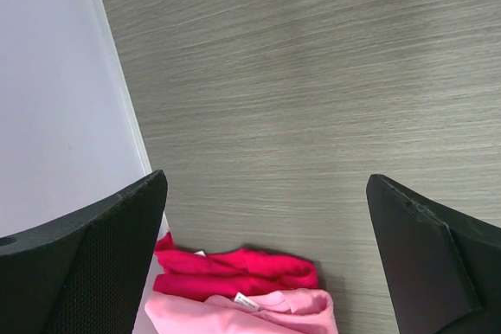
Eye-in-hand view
For the fingers to line up with the cloth @ x=291, y=317, the hand should shift 0.7 inches right.
